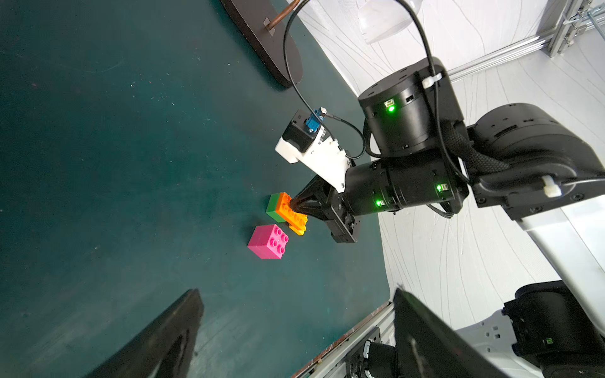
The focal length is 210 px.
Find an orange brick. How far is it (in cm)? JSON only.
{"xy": [295, 218], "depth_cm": 31.4}
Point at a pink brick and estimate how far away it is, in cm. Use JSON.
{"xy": [269, 239], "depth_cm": 26.5}
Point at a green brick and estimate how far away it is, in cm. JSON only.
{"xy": [272, 206], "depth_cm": 31.5}
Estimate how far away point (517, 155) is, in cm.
16.2
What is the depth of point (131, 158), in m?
0.195
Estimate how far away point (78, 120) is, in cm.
17.0
